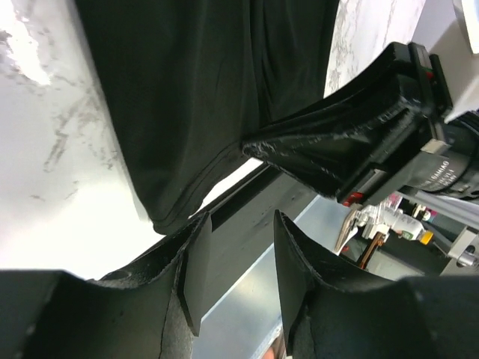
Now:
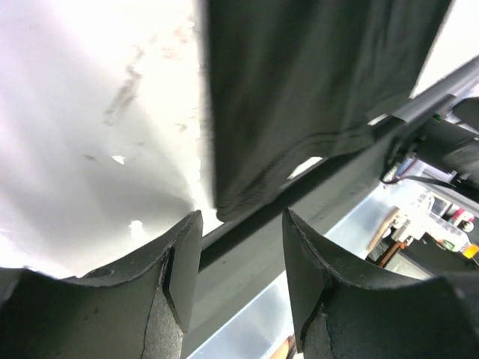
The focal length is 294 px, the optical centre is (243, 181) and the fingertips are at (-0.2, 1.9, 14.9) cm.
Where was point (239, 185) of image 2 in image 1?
[170, 200]
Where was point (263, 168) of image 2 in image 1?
[185, 185]
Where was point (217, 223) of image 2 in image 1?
[157, 233]
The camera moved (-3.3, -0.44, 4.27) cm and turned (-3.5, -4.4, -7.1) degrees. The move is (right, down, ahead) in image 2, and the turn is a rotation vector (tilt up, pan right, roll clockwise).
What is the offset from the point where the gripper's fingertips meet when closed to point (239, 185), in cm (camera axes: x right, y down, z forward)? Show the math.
Match in image 1: (170, 200)
Lens distortion: small
Without the rotation = (170, 200) rotated by (3.5, 4.4, 7.1) degrees = (193, 174)
Parallax in x = 193 - 239 = -46 px
Pixels from centre = 193 - 243 = -50 px
Depth = (focal length · move right - pixels from centre · move ahead) / parallax = (294 · (-3.3) - (-50) · 4.27) / (-46) = (-970.2 - (-213.5)) / (-46) = -756.7 / (-46) = 16.4 cm
Right of the camera = (x - centre x) · depth / focal length = (239 - 243) · 16.4 / 294 = -0.2 cm
Down from the camera = (y - centre y) · depth / focal length = (185 - 181) · 16.4 / 294 = 0.2 cm
Offset = (right, down, depth) - fingertips = (-0.2, 0.2, 16.4) - (-0.2, 1.9, 14.9) = (0.0, -1.7, 1.5) cm
Between the fingers? no
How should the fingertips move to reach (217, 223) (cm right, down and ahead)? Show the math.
Match in image 1: (157, 233)
Lens distortion: small
Without the rotation = (157, 233) rotated by (3.5, 4.4, 7.1) degrees = (177, 205)
Parallax in x = 177 - 217 = -40 px
Pixels from centre = 177 - 243 = -66 px
Depth = (focal length · move right - pixels from centre · move ahead) / parallax = (294 · (-3.3) - (-66) · 4.27) / (-40) = (-970.2 - (-281.82)) / (-40) = -688.38 / (-40) = 17.2 cm
Right of the camera = (x - centre x) · depth / focal length = (217 - 243) · 17.2 / 294 = -1.5 cm
Down from the camera = (y - centre y) · depth / focal length = (223 - 181) · 17.2 / 294 = 2.5 cm
Offset = (right, down, depth) - fingertips = (-1.5, 2.5, 17.2) - (-0.2, 1.9, 14.9) = (-1.3, 0.6, 2.3) cm
Between the fingers? no
